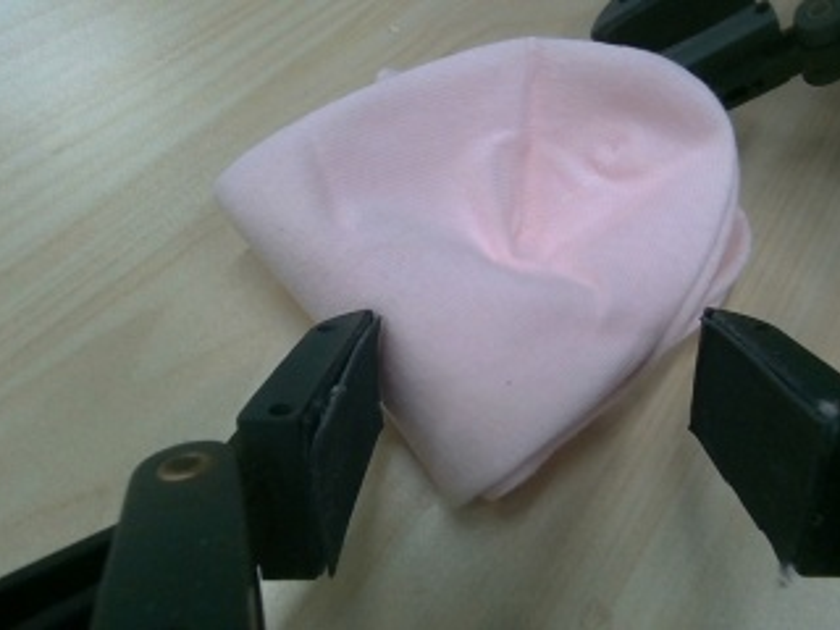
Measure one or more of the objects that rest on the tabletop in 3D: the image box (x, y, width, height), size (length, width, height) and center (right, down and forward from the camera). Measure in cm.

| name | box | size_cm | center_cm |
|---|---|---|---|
| pink cloth | [218, 39, 530, 462] | [9.0, 7.8, 3.3] | [2.0, -1.9, 11.9] |

